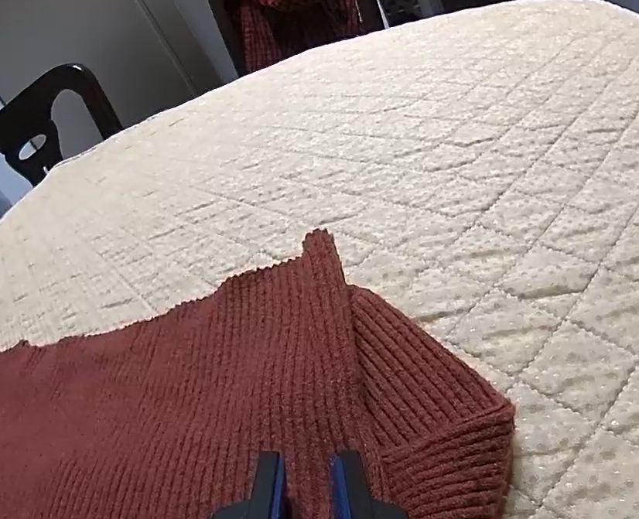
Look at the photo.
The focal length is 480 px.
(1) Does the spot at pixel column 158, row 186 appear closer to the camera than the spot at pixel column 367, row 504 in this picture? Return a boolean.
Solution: False
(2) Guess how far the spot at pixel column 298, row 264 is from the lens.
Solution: 20.9 cm
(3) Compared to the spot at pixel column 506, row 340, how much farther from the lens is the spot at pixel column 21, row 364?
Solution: 10.9 cm
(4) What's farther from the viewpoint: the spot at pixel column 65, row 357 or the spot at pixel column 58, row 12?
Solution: The spot at pixel column 58, row 12
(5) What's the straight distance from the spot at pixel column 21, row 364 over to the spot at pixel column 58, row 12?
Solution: 114.4 cm
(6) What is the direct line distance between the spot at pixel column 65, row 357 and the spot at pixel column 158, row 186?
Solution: 21.0 cm
